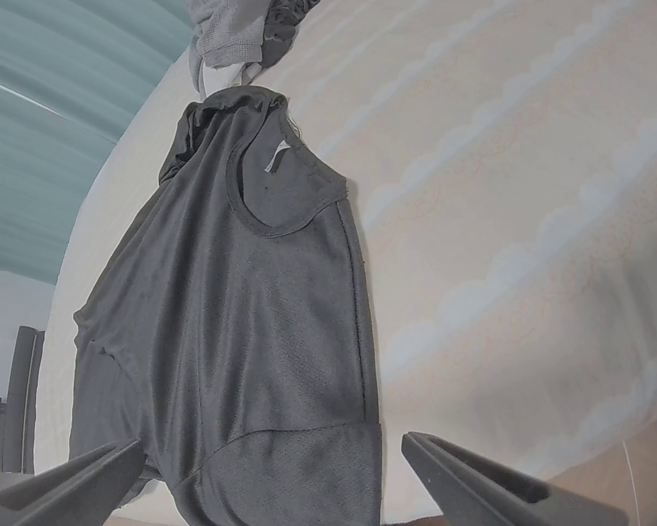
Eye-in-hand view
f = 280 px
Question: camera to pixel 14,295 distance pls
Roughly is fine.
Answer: Pixel 14,295 sits about 57 in away.

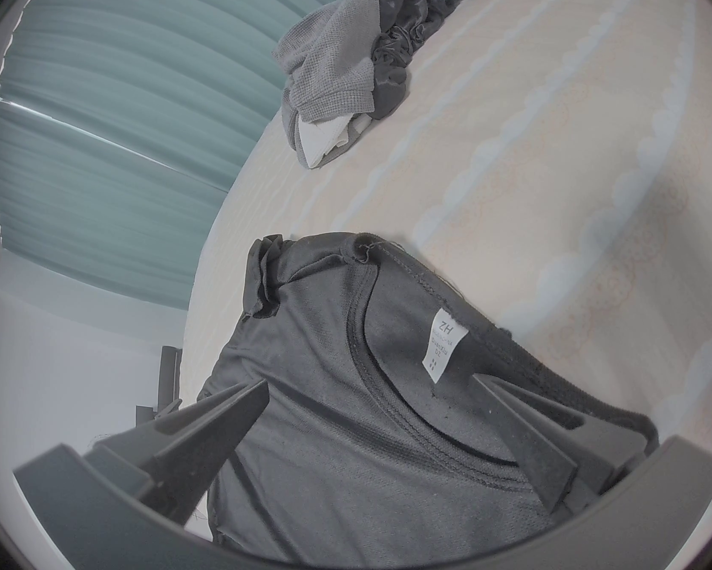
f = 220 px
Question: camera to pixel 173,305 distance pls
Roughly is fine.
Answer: Pixel 173,305 sits about 82 in away.

